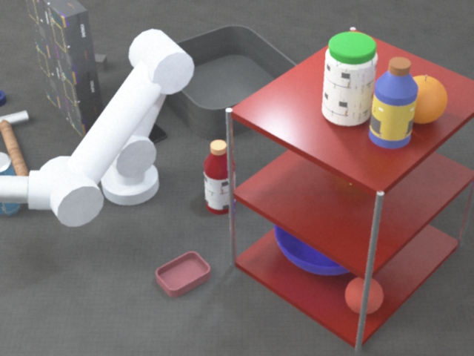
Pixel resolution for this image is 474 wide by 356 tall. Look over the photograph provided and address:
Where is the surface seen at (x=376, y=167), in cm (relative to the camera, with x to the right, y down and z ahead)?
(20.1, -1.4, 113.2)

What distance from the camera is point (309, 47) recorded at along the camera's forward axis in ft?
6.717

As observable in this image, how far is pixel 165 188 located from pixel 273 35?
650 mm

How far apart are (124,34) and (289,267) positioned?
941mm

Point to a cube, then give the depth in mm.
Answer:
(101,62), 1955 mm

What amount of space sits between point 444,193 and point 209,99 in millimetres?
710

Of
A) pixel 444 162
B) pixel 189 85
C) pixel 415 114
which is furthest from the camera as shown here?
pixel 189 85

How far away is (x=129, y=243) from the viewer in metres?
1.530

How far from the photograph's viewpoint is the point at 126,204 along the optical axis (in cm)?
160.4

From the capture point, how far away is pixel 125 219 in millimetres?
1580

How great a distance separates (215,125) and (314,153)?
0.602 metres

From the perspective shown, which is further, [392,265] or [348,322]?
[392,265]

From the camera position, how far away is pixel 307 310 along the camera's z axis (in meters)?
1.385

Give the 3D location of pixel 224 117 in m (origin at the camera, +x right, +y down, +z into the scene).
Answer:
(-0.027, -0.132, 1.725)

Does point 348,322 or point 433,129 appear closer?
point 433,129

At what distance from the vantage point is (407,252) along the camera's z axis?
148.4 cm

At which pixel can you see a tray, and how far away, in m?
(183,274), 1.465 m

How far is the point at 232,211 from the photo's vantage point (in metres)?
1.383

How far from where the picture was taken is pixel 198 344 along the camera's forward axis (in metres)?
1.349
